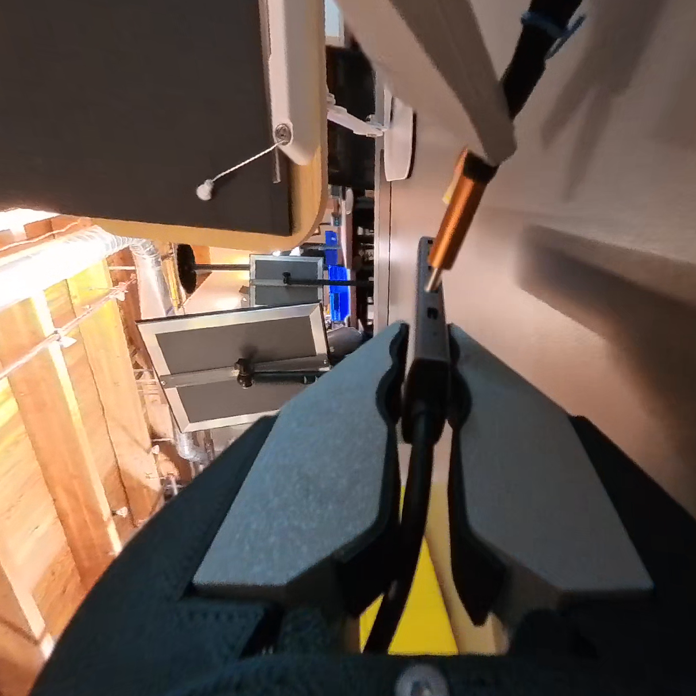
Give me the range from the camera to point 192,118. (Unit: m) Roughly 0.357 m from the viewpoint.
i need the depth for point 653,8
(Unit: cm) About 9.0 cm.
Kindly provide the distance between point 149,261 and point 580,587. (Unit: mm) About 5874 mm, straight-line.
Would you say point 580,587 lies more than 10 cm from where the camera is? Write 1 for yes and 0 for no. 0
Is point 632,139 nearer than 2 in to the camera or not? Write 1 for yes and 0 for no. 0
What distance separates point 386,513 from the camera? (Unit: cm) It's roughly 7.2 cm from the lens.
